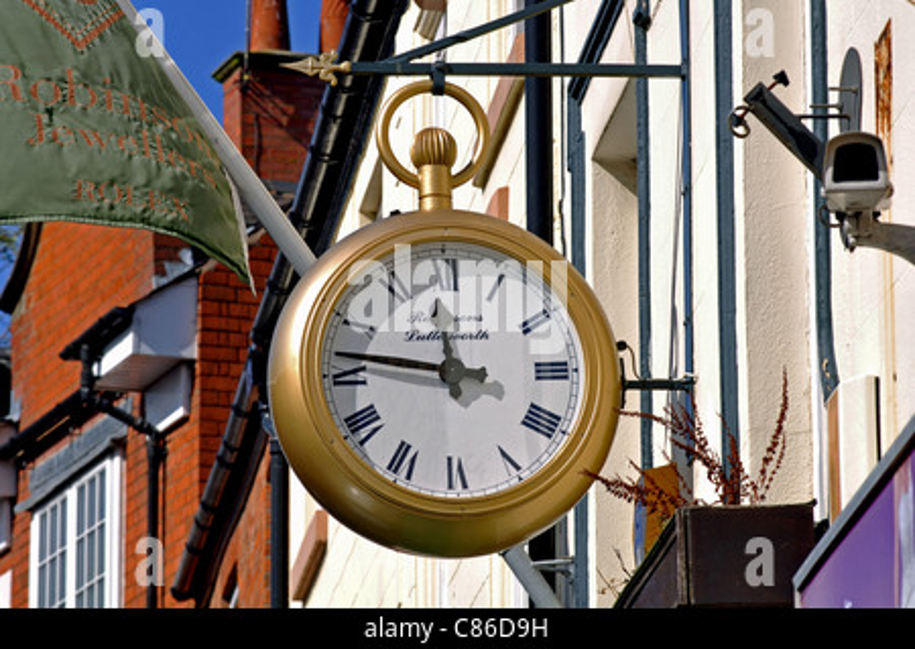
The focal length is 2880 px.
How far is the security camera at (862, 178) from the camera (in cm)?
681.2
